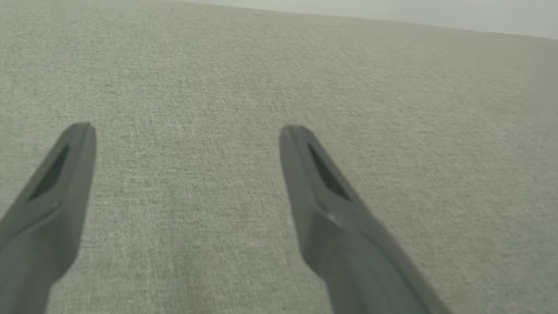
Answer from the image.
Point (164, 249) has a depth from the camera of 160 millimeters.
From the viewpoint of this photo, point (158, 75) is 239 millimeters away.
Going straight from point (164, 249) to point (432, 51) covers 309 millimeters.
